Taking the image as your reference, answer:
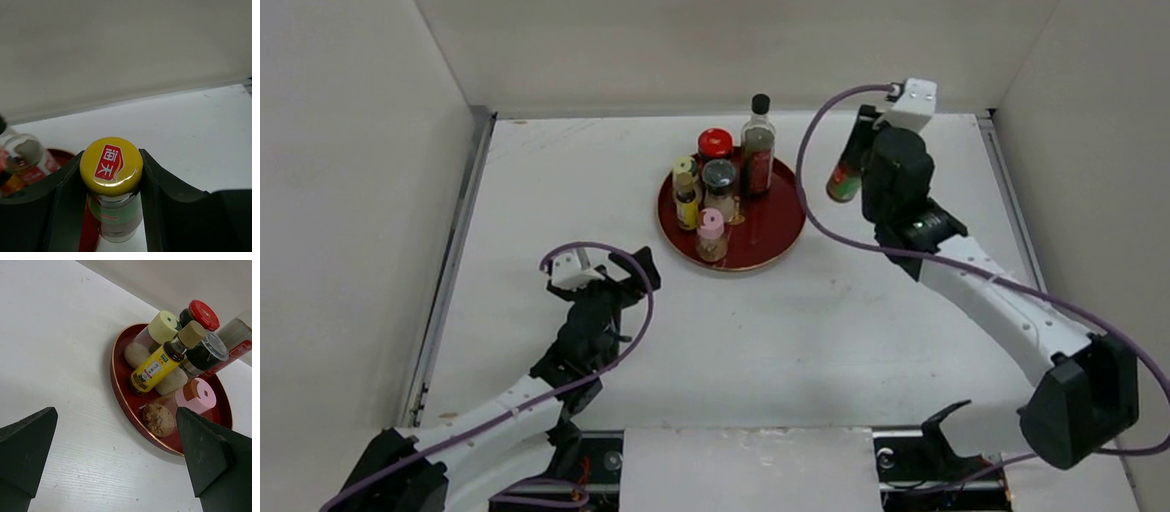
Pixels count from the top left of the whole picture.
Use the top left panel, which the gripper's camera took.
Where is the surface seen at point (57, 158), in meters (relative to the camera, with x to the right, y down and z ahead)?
(-0.166, 0.077, 0.490)

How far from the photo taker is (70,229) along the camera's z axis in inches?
3.55

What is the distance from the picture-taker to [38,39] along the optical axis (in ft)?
1.378

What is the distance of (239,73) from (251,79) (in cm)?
6.9

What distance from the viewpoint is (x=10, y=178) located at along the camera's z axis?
1.210 feet

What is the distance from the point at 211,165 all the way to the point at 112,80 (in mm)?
315

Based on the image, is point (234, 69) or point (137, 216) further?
point (234, 69)

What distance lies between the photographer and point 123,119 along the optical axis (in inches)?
21.62

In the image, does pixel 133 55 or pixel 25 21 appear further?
pixel 133 55

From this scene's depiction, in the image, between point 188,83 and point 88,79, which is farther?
point 188,83

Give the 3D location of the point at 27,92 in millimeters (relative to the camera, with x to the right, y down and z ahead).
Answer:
(-258, -87, 533)

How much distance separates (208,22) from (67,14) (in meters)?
0.295

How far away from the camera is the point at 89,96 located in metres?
0.579

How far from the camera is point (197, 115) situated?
537mm

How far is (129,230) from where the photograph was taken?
6.18 inches

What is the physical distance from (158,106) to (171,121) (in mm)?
57

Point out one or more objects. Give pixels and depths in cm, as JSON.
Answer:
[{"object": "yellow-capped bottle", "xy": [111, 166], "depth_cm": 11.3}]

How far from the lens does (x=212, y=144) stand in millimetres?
484
